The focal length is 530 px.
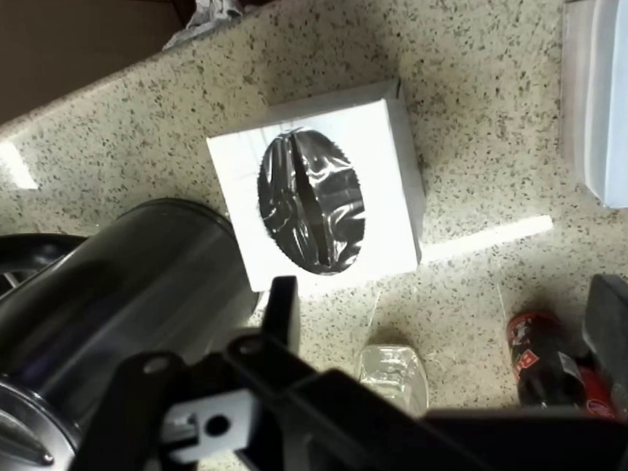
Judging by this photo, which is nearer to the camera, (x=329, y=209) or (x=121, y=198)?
(x=329, y=209)

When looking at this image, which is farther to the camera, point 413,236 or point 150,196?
point 150,196

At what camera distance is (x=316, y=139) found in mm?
313

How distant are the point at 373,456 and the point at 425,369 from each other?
45.0 centimetres

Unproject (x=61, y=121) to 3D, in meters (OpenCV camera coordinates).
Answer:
(-0.224, -0.101, 0.491)

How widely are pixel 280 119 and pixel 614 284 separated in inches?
8.86

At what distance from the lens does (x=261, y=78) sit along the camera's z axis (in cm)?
43.7

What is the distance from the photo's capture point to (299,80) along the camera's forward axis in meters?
0.431

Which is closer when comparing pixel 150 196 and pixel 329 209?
pixel 329 209

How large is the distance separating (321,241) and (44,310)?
0.580 feet

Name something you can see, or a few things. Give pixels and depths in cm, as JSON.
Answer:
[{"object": "grey speckled stone counter", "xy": [118, 149], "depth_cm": 48.9}]

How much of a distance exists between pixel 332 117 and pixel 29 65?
1.960ft

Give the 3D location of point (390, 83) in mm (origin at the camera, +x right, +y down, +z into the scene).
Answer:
(57, -112, 392)

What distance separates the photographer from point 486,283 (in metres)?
0.459

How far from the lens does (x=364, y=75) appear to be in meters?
0.419

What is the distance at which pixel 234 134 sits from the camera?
32.2cm

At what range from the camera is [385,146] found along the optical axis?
0.304m

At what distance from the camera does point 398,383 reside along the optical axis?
464 mm
